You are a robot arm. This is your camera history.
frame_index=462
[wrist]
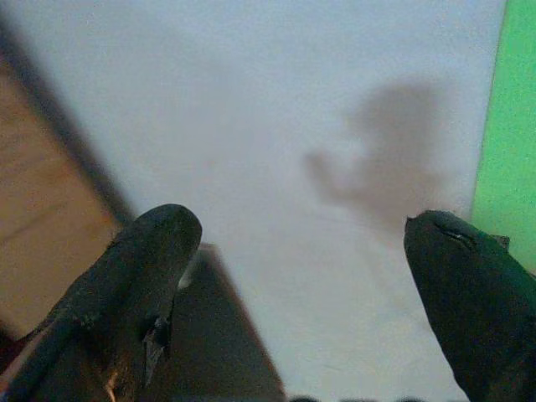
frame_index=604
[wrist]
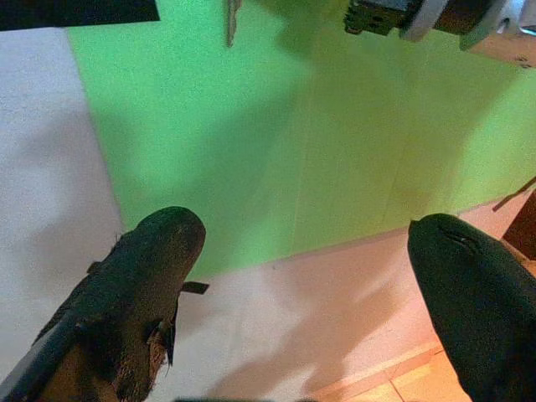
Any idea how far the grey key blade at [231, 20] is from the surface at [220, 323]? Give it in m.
approximately 0.345 meters
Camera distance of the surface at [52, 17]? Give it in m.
approximately 0.183 meters
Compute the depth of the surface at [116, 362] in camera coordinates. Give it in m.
approximately 0.061 meters
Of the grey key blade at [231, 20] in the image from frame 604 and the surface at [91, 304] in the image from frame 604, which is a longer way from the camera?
the grey key blade at [231, 20] in the image from frame 604
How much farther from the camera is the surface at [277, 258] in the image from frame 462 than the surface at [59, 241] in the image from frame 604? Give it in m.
0.218 meters
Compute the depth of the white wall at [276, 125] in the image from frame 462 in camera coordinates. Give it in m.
approximately 0.351 meters
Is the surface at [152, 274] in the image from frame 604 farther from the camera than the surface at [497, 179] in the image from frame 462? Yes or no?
no
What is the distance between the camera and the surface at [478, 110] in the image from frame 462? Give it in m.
approximately 0.264 meters
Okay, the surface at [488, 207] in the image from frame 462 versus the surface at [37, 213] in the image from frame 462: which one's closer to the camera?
the surface at [488, 207] in the image from frame 462
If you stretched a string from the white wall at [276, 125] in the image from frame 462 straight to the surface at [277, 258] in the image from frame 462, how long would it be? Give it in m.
approximately 0.210 meters
